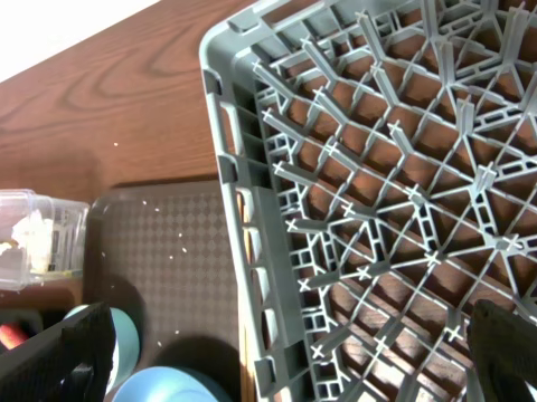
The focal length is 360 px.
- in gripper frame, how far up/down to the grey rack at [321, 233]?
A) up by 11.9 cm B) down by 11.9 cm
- B
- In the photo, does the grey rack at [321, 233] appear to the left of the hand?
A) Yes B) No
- B
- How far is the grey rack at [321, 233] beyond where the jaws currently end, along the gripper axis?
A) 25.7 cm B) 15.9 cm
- A
